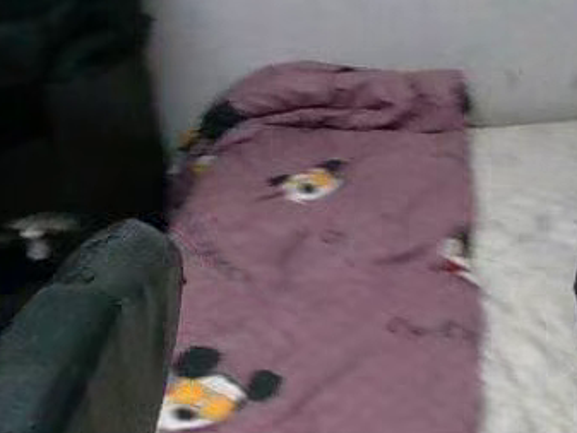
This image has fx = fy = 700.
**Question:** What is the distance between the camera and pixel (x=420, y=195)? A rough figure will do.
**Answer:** 100 cm from the camera.

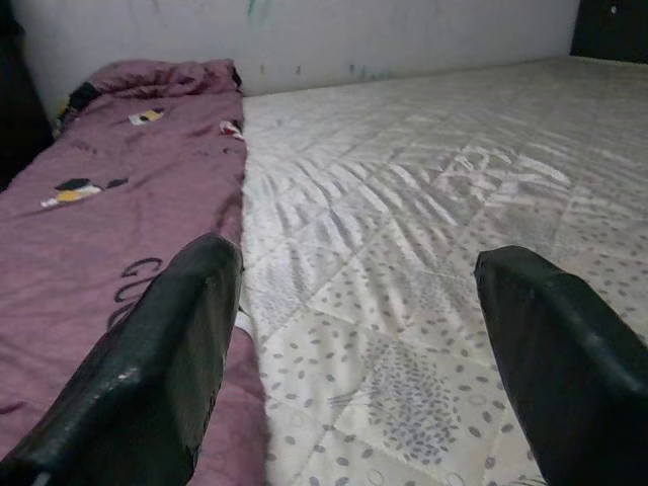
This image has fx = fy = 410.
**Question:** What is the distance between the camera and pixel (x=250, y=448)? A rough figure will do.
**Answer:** 26 cm from the camera.

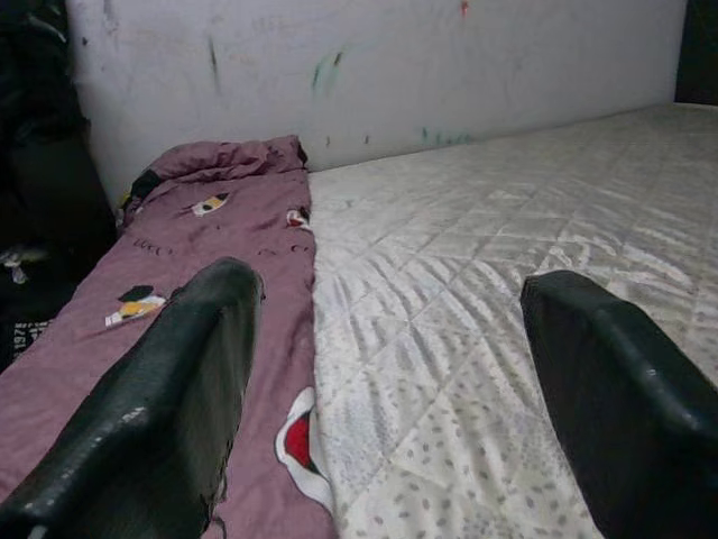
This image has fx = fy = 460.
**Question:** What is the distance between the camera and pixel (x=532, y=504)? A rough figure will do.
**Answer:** 34 cm from the camera.

